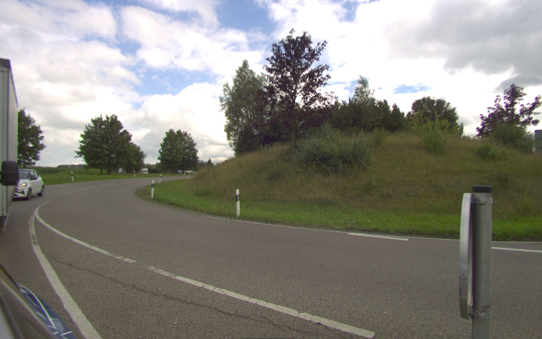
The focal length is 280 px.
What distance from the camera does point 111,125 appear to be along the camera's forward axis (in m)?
51.4

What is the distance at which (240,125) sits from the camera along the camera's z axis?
30.1m

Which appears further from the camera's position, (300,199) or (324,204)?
(300,199)

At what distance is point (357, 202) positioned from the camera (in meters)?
12.7

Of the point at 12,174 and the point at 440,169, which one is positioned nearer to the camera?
the point at 12,174

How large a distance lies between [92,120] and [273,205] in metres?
50.2

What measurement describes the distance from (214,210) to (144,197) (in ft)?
25.2

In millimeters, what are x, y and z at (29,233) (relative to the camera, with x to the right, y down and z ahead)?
(-5845, 1555, 6929)

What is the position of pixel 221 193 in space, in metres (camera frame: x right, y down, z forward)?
(-2.85, 1.53, 17.68)

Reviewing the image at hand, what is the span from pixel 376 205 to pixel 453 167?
541cm

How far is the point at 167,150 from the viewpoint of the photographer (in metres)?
67.4

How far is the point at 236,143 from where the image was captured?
2991 cm

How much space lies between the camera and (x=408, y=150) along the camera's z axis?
54.9ft

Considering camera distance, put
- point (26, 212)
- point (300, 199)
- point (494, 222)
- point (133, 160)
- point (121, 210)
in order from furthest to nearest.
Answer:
point (133, 160) > point (300, 199) > point (121, 210) > point (26, 212) > point (494, 222)

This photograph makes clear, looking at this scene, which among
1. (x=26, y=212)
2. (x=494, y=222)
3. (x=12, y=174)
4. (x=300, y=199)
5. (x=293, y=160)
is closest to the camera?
(x=12, y=174)

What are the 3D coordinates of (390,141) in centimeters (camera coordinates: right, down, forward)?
(820, -170, 1863)

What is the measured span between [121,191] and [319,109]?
1649 centimetres

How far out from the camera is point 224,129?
30.0 metres

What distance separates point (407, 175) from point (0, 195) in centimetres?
1495

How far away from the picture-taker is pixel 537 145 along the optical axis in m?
19.0

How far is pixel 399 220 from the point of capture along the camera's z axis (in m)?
10.3

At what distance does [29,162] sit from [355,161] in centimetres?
3931

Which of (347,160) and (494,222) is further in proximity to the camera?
(347,160)
